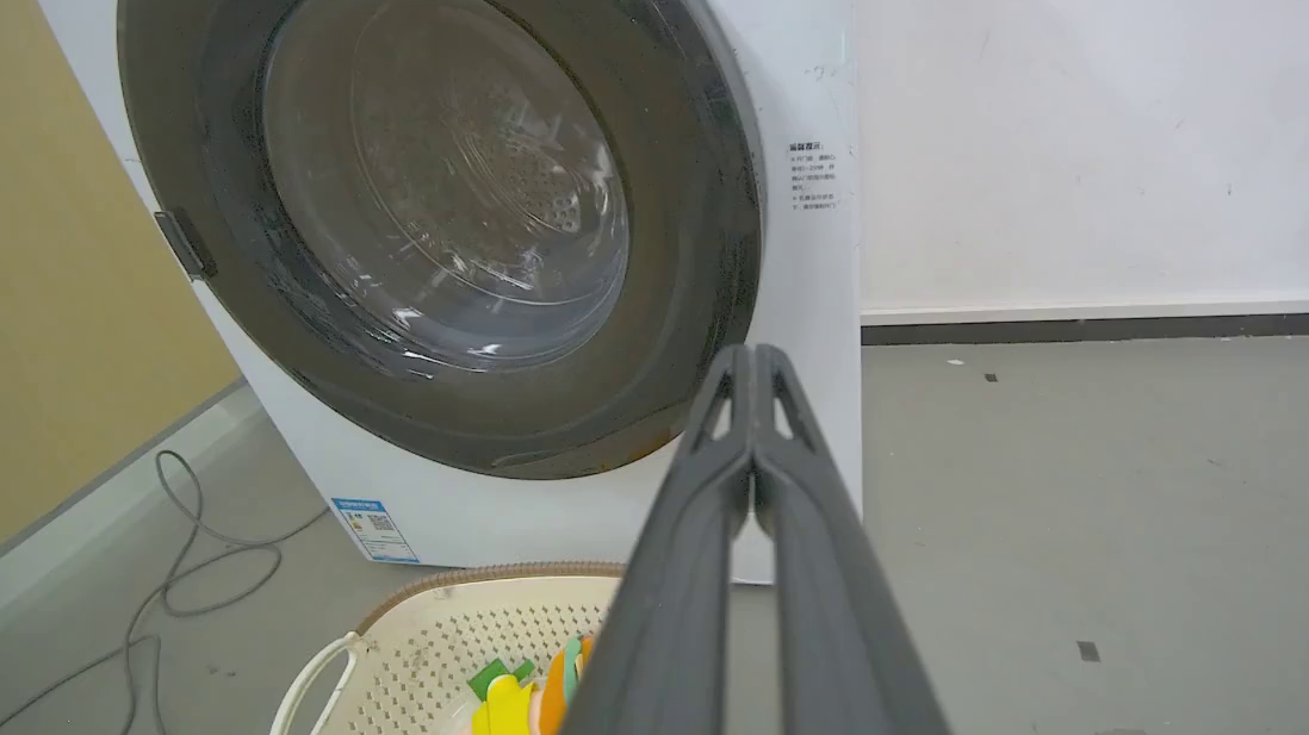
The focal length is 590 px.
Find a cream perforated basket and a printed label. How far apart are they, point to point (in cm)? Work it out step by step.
Cream perforated basket: pixel (487, 612), depth ≈ 55.1 cm
Printed label: pixel (816, 190), depth ≈ 39.7 cm
Difference across the image ≈ 46.8 cm
Depth difference = 55.1 - 39.7 = 15.4 cm
Total distance = √(difference across the image² + depth difference²) = √(46.8² + 15.4²) = 49.3 cm
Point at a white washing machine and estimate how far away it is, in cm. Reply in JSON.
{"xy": [476, 118], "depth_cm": 45.2}
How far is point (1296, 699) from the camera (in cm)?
49.2
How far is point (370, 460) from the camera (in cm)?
61.5
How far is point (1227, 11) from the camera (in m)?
0.724
